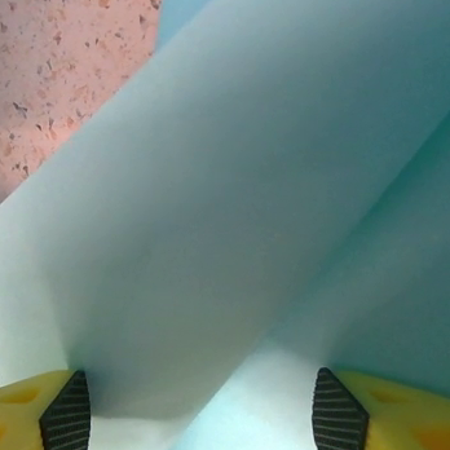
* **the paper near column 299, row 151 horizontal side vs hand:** Right.
